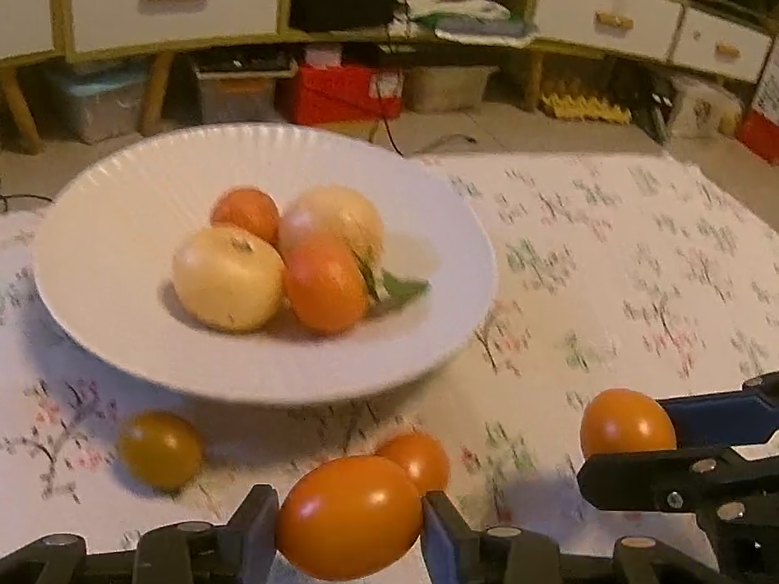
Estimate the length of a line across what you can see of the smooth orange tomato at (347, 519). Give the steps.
True size ≈ 3.0 cm
Edge pixels: (336, 460), (359, 578)
Size in the image = √((359 - 336)² + (578 - 460)²) = 120 px
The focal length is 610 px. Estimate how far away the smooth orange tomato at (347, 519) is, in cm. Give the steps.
Distance from the camera = focal length × true size / size in the image = 610 × 3.0 / 120 = 15.2 cm
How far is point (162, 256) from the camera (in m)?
0.288
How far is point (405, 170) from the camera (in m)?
0.329
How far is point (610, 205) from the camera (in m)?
0.407
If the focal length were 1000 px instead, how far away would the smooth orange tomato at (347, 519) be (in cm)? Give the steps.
Distance from the camera = focal length × true size / size in the image = 1000 × 3.0 / 120 = 25.0 cm
